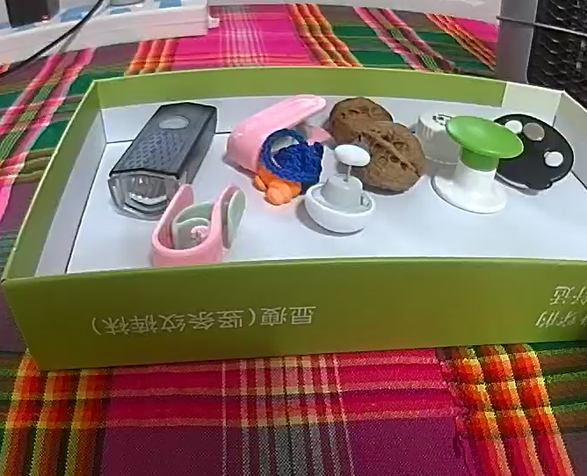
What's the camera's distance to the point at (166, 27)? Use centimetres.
40.4
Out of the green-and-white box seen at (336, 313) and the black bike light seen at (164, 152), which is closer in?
green-and-white box
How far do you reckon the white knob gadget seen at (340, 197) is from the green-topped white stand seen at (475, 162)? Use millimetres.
63
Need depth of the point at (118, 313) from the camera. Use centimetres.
13.2
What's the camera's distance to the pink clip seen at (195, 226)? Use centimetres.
17.8
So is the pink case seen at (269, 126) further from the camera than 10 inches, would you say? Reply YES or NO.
NO
